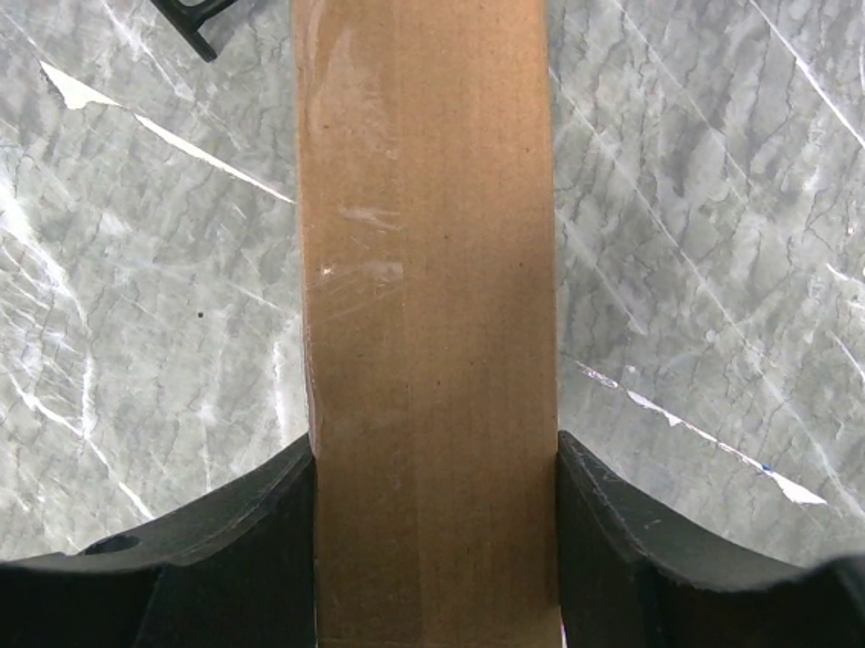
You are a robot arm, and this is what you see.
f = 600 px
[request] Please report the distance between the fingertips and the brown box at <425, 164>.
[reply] 0.066m
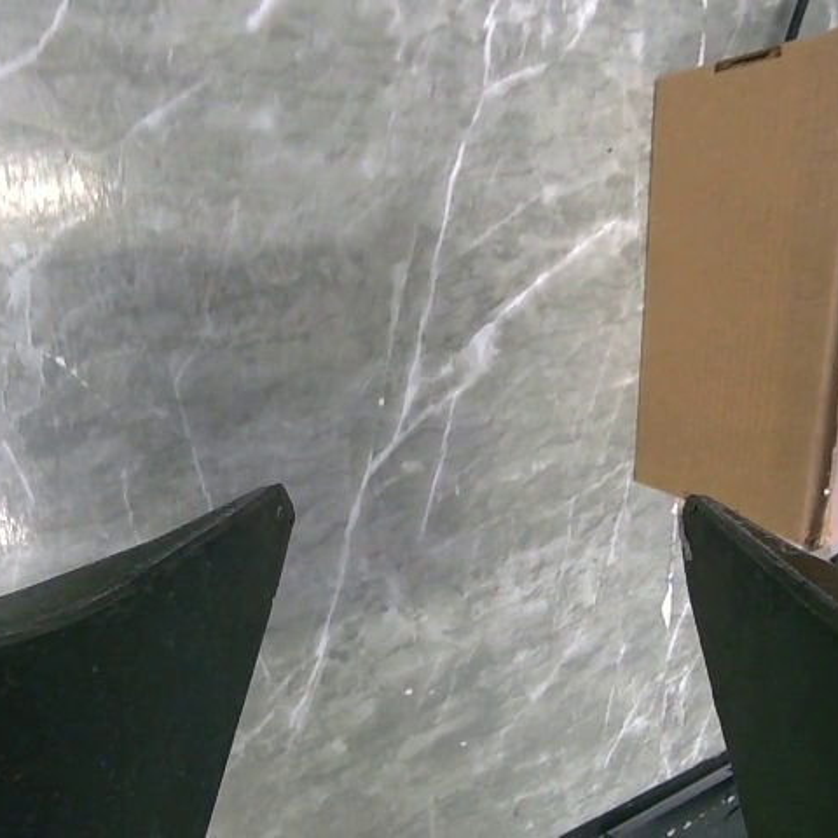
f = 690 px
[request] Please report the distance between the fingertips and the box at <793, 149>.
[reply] 0.181m
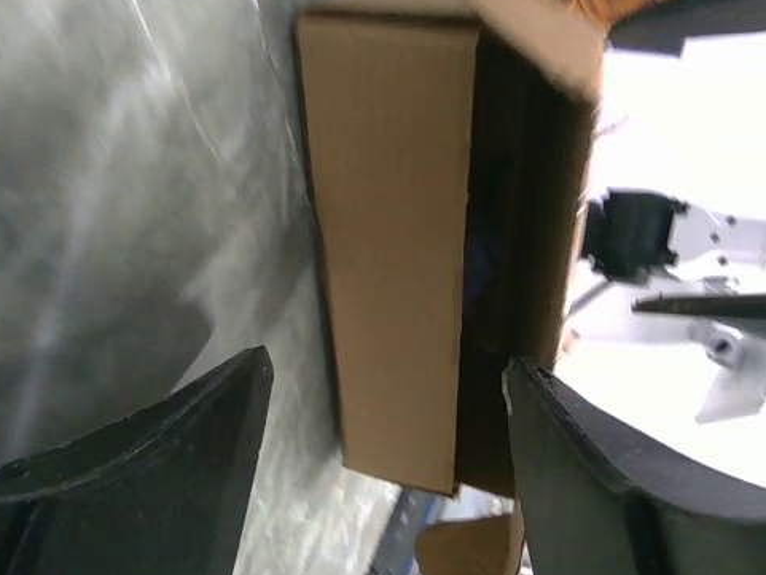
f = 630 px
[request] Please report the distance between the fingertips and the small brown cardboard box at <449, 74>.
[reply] 0.071m
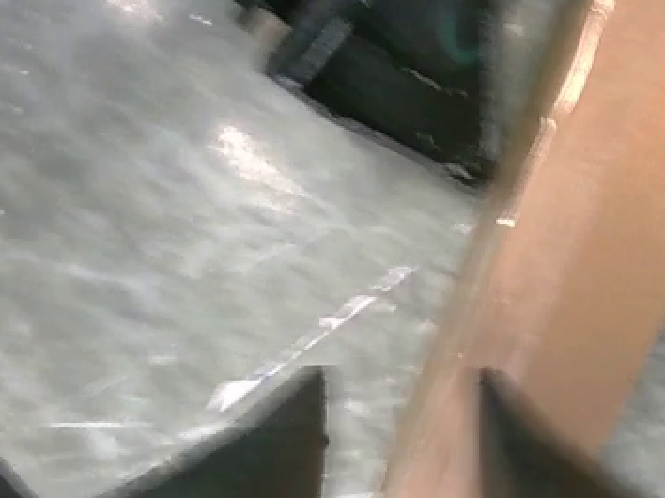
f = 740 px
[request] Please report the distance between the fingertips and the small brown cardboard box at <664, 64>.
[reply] 0.100m
